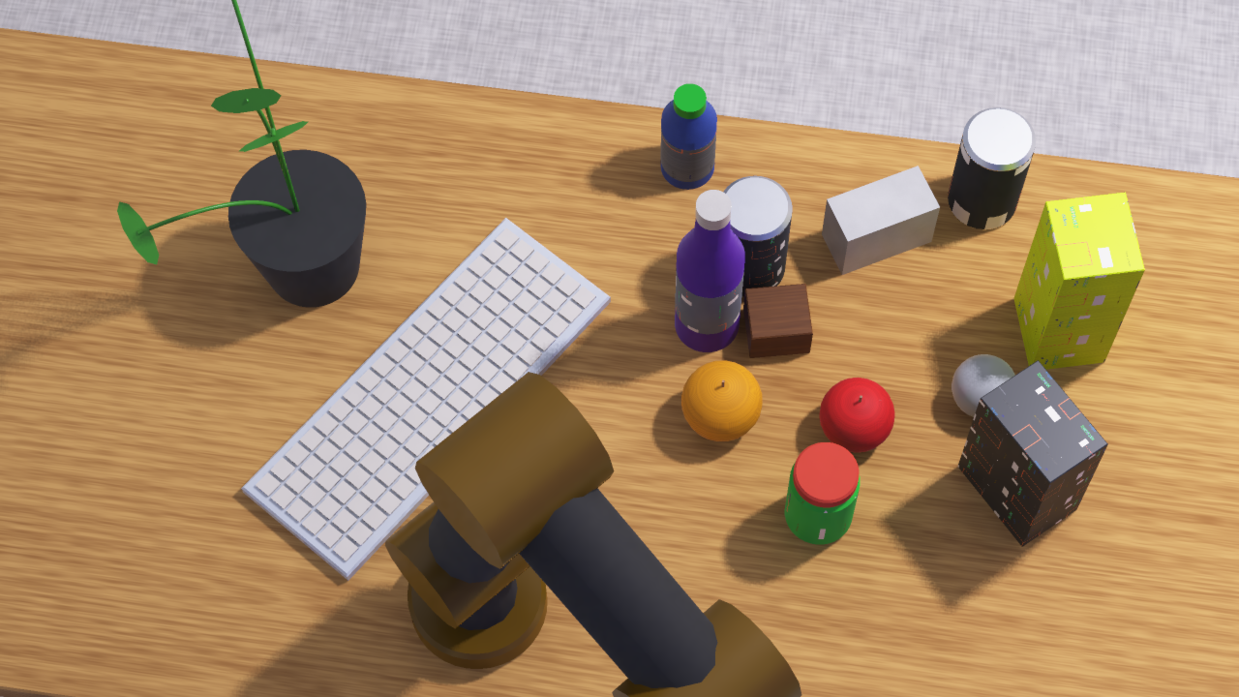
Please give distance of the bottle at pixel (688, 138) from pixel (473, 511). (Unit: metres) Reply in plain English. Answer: Approximately 0.7 metres.
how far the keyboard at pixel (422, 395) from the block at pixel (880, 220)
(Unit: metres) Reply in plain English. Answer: About 0.4 metres, straight-line.
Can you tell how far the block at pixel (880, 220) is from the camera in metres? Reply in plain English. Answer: The block at pixel (880, 220) sits about 2.1 metres away.
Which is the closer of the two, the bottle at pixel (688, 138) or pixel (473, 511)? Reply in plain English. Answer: It looks like pixel (473, 511) is nearer.
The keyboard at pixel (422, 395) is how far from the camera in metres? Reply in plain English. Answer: 2.1 metres or so.
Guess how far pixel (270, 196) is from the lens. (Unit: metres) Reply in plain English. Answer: I'd say 2.1 metres.
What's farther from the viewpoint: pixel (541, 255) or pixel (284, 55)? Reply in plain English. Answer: Pixel (284, 55) is more distant.
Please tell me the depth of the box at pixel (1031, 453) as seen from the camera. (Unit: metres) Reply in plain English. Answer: Its depth is about 1.9 metres.
